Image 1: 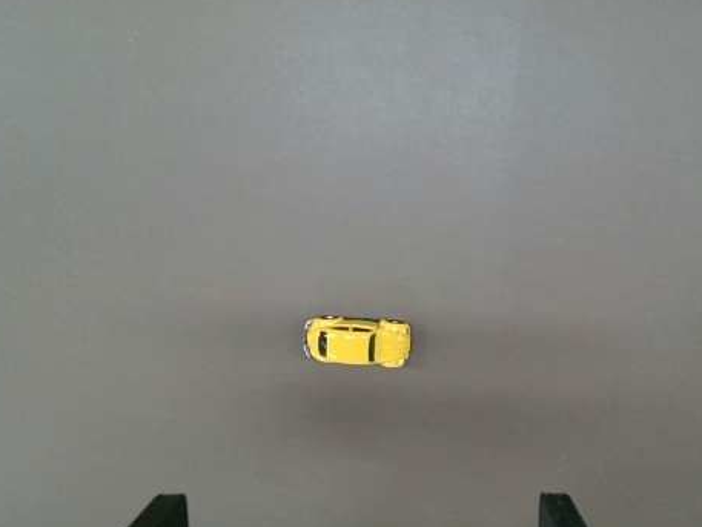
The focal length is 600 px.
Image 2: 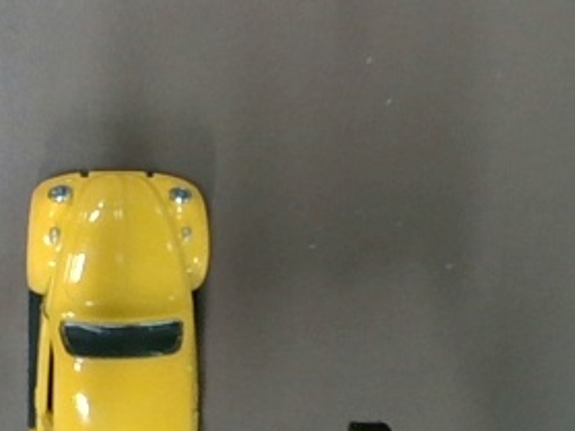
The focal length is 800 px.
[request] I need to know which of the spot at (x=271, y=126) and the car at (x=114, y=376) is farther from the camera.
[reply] spot at (x=271, y=126)
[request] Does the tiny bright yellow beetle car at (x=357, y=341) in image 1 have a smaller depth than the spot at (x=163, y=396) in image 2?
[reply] No
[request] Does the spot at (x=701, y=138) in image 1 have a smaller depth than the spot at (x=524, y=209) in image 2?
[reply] No
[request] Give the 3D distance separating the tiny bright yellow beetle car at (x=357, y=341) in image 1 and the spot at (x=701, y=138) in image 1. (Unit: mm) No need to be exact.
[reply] 392
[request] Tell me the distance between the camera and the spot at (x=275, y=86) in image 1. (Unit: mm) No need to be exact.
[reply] 597
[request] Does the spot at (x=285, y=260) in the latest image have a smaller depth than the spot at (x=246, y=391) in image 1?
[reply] Yes
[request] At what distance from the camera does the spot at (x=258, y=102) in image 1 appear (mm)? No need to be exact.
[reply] 601
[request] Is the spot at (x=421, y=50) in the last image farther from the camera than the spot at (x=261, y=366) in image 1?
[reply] No
